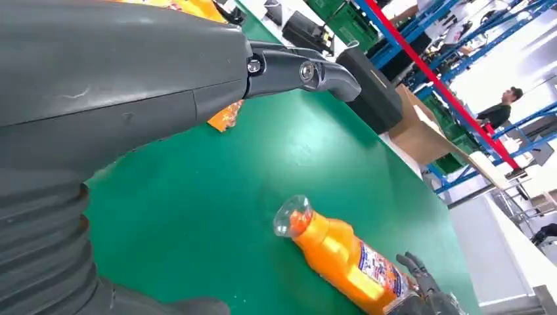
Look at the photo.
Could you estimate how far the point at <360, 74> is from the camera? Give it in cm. 76.9
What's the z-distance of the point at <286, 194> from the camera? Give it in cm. 42.6
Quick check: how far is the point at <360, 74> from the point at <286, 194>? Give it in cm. 49.1
